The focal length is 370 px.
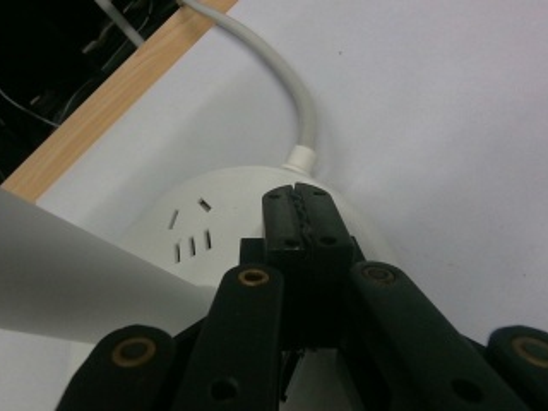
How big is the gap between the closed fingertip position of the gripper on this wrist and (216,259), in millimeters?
26

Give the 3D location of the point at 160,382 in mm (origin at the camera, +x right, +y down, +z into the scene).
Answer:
(-15, 24, 49)

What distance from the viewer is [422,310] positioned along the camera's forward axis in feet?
0.204

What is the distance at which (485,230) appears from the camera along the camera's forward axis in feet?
0.394

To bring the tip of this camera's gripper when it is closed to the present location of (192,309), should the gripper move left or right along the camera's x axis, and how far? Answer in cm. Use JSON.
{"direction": "left", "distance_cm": 2.4}

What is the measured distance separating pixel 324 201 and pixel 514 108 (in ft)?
0.287

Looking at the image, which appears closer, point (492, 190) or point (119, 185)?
point (492, 190)

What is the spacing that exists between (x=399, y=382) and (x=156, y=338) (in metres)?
0.037

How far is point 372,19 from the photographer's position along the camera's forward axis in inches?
7.16

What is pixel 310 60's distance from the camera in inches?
7.40

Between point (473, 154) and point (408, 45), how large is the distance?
63 millimetres

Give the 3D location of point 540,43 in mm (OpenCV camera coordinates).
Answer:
(98, -60, 140)

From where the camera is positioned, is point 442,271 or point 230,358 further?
point 442,271

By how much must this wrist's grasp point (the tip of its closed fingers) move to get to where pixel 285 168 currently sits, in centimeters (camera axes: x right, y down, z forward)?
(-0.1, -2.0, 1.7)

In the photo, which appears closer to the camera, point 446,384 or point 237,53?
point 446,384

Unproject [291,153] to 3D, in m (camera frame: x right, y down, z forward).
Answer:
(0.006, -0.019, 0.138)

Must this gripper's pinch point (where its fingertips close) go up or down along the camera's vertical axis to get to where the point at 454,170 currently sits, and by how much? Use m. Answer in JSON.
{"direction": "up", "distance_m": 0.020}

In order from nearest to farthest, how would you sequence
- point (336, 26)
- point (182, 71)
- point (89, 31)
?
point (336, 26) → point (182, 71) → point (89, 31)

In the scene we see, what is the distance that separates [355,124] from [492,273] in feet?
0.254

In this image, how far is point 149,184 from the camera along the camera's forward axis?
0.659 ft

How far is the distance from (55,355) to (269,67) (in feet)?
0.598

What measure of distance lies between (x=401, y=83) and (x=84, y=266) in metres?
0.141

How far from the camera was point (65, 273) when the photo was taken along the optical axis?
0.066 metres

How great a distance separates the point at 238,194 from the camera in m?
0.128

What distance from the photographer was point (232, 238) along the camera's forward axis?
121 mm

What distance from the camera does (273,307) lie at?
0.207 ft

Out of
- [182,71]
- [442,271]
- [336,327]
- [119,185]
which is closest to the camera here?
[336,327]
